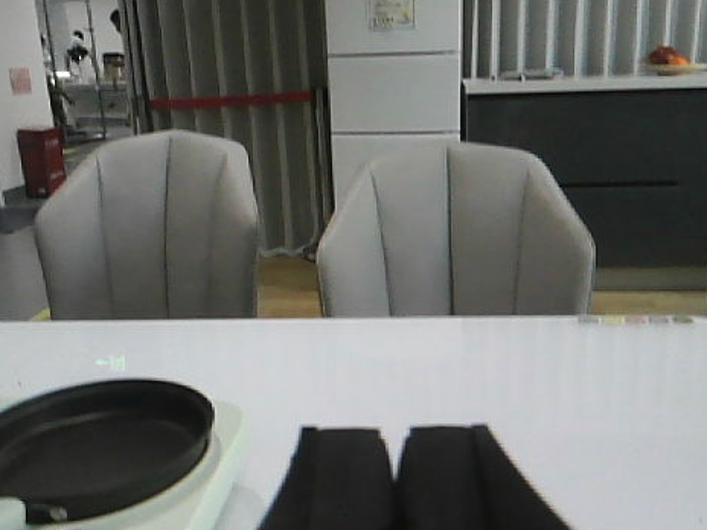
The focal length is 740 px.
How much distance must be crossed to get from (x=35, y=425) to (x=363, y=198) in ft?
2.947

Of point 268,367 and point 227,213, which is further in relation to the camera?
point 227,213

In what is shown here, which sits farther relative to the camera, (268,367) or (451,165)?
(451,165)

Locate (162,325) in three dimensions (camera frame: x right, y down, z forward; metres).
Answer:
(-0.236, 0.075, 0.937)

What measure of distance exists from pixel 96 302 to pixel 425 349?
3.655ft

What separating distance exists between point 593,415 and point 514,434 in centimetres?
8.6

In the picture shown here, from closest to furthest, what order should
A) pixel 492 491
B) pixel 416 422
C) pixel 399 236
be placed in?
pixel 492 491, pixel 416 422, pixel 399 236

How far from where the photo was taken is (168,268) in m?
1.754

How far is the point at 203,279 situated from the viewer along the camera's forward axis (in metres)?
1.706

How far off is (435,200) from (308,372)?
0.719 metres

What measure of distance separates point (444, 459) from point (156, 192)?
5.620 ft

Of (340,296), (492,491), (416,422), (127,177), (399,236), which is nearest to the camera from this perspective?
(492,491)

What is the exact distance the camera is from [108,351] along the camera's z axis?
0.864 m

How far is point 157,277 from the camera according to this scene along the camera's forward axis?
176.1 centimetres

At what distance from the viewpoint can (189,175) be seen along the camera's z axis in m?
1.718

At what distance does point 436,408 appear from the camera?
69.1cm

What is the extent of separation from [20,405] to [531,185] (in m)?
1.033

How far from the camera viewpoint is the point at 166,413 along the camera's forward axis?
1.894 ft

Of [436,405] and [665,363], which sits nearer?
[436,405]

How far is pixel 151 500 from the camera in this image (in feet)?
1.512

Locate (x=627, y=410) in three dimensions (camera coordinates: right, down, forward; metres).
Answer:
(0.252, 0.134, 0.676)

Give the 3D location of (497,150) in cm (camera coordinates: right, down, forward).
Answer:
(28.2, -22.5, 145.5)

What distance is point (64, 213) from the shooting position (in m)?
1.671
